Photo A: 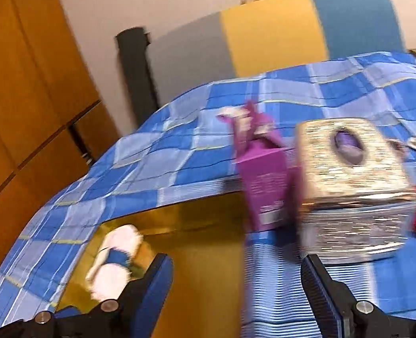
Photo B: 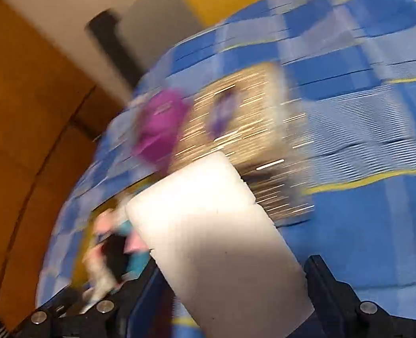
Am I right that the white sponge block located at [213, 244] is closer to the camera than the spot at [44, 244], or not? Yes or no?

Yes

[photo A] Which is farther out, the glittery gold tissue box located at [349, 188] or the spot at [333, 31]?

spot at [333, 31]

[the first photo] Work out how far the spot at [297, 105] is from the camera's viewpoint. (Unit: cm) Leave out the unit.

61.0

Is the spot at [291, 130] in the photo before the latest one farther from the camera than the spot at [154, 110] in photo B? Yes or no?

Yes

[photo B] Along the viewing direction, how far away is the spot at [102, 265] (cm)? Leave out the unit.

37.8

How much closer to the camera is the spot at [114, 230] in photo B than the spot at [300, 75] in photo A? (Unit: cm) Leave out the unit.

40.0

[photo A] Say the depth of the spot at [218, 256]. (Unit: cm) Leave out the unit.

30.8

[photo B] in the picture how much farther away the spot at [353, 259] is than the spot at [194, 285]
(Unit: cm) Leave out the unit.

8.1

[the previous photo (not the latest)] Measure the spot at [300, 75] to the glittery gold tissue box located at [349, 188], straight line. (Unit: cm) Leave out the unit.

70.5

